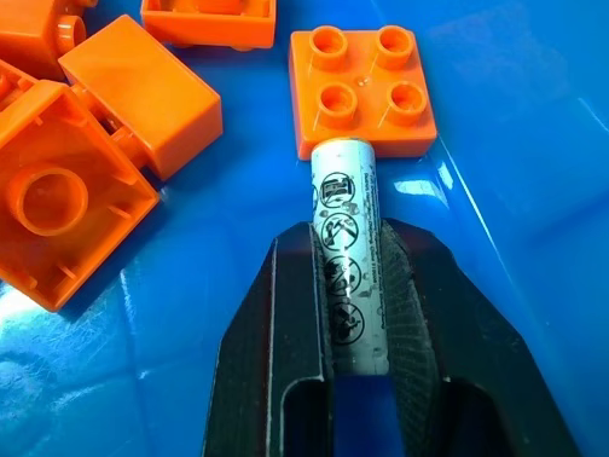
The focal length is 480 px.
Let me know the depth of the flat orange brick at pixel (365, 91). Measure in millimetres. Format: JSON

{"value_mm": 115}

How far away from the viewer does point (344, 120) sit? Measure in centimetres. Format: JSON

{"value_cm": 10.9}

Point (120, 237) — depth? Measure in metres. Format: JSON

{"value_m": 0.099}

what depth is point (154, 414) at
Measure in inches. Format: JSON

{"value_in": 3.6}

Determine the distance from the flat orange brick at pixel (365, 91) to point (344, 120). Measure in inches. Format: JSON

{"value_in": 0.4}

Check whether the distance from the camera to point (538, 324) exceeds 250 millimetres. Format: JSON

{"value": false}

